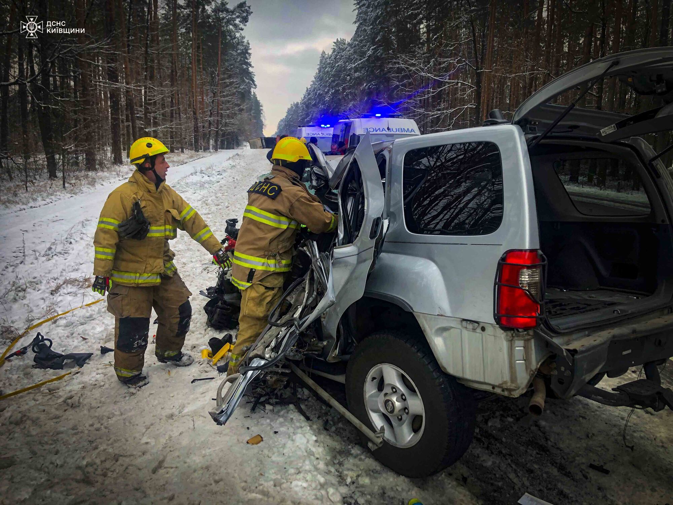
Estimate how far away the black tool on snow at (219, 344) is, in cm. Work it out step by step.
Edge pixels: (210, 349), (231, 334)
Physical span ≈ 27.9 cm
Apparent span = sqrt((231 - 210)^2 + (349 - 334)^2) = 26 px
Focal length ≈ 390 px
Depth = focal length * physical span / apparent span = 390 * 27.9 / 26 = 418.5 cm
